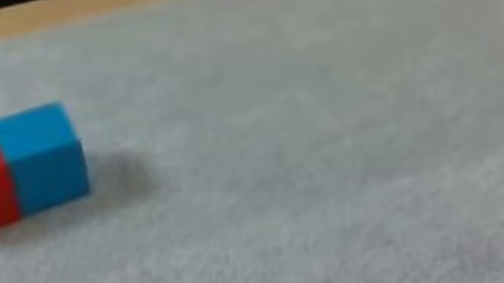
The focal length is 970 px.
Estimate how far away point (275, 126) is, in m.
0.559
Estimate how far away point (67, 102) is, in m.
0.585
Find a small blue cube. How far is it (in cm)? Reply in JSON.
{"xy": [42, 150], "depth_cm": 48.9}
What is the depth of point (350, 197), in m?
0.511
